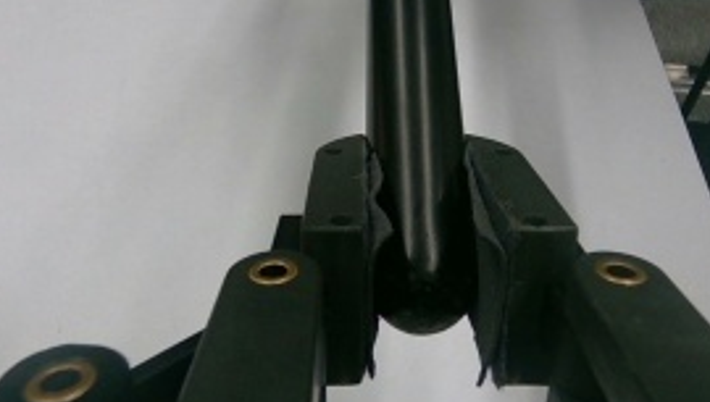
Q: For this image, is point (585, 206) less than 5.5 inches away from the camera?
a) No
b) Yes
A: a
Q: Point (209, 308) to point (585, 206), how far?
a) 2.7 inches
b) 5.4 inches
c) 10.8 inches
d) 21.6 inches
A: b
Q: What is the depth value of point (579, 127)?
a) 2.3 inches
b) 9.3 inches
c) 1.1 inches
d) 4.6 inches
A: b
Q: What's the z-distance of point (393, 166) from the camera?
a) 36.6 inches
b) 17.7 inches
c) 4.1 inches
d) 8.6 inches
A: c
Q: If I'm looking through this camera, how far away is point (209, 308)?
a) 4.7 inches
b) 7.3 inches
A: b
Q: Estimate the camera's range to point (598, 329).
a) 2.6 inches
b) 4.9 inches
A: a
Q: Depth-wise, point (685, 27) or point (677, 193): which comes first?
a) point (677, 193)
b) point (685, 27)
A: a
